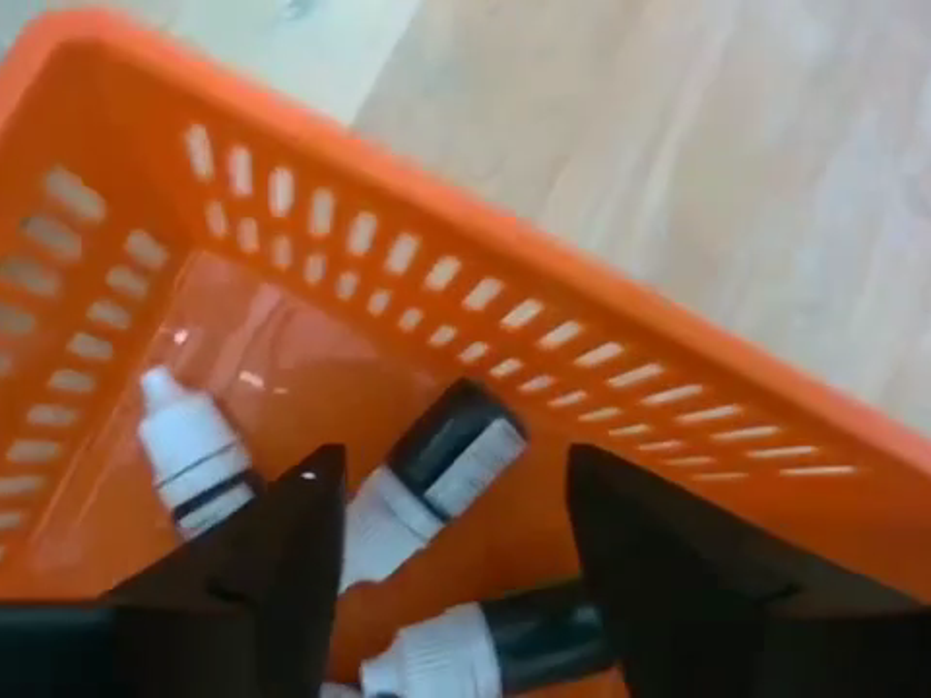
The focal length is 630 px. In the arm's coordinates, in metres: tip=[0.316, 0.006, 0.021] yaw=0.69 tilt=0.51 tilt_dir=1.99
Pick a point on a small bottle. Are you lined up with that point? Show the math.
Small bottle: pixel (462, 443)
Spot straight below the gripper: (444, 463)
Gap right in the image ≈ 0.003 m
Gap up in the image ≈ 0.004 m
Image right, in the arm's axes = (cos(yaw), sin(yaw)) = (cos(0.69), sin(0.69)) = (0.771, 0.637)
Image up, in the arm's axes = (-sin(yaw), cos(yaw)) = (-0.637, 0.771)
Move = gap right × image right + gap up × image up = 0.003 × (0.771, 0.637) + 0.004 × (-0.637, 0.771) = (0.000, 0.005) m
Goal = tip + move = (0.316, 0.006) + (0.000, 0.005) = (0.316, 0.011) m
Length of the move = √(0.000² + 0.005²) = 0.005 m
Lined up (within 0.02 m)? 0.005 < 0.02, so yes
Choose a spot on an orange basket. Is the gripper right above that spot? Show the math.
Orange basket: pixel (156, 222)
Spot straight below the gripper: (444, 463)
Gap right in the image ≈ -0.054 m
Gap up in the image ≈ 0.045 m
Image right, in the arm's axes = (cos(yaw), sin(yaw)) = (cos(0.69), sin(0.69)) = (0.771, 0.637)
Image up, in the arm's axes = (-sin(yaw), cos(yaw)) = (-0.637, 0.771)
Move = gap right × image right + gap up × image up = -0.054 × (0.771, 0.637) + 0.045 × (-0.637, 0.771) = (-0.070, 0.000) m
Goal = tip + move = (0.316, 0.006) + (-0.070, 0.000) = (0.246, 0.006) m
Length of the move = √((-0.070)² + 0.000²) = 0.070 m
Lined up (within 0.02 m)? 0.070 ≥ 0.02, so no
